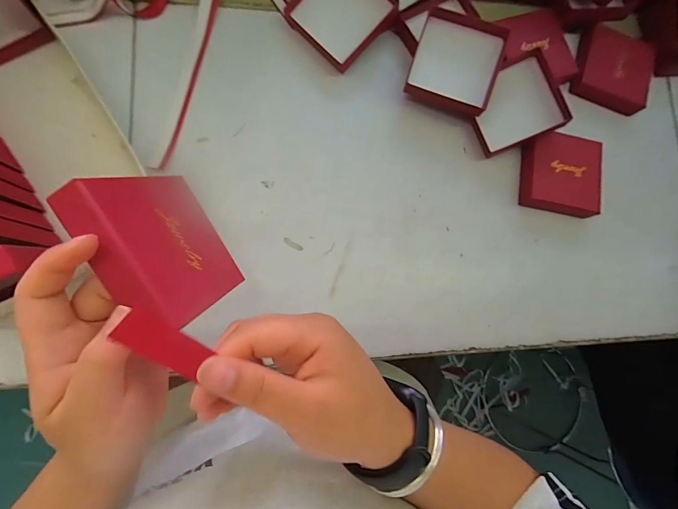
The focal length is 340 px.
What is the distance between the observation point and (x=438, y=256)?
1.261 feet

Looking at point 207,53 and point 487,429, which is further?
point 487,429

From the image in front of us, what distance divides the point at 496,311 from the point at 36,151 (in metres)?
0.502

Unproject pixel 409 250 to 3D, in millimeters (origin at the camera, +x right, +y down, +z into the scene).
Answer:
(78, -4, 379)

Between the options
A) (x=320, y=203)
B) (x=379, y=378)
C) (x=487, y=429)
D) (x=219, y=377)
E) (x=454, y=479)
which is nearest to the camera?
(x=219, y=377)

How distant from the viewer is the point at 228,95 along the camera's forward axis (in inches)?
14.65

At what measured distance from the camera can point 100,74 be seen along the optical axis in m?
0.356

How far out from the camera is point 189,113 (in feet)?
1.197

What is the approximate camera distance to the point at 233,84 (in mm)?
376

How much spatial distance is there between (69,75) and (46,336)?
0.319m

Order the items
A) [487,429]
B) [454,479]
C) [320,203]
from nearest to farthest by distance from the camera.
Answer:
1. [454,479]
2. [320,203]
3. [487,429]

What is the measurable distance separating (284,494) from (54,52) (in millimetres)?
456

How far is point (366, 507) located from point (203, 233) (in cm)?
20.5

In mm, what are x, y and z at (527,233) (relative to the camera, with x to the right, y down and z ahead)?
(219, -24, 401)

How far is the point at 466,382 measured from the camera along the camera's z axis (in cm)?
114.2

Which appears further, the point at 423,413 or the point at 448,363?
the point at 448,363

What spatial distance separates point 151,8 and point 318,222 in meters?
0.297

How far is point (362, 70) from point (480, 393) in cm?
110.3

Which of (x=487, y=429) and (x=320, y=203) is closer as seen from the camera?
(x=320, y=203)

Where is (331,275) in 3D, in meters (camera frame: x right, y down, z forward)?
(-0.008, 0.022, 0.363)

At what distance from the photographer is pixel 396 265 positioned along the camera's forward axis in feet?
1.222

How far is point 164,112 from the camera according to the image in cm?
36.2

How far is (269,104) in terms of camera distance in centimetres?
37.8
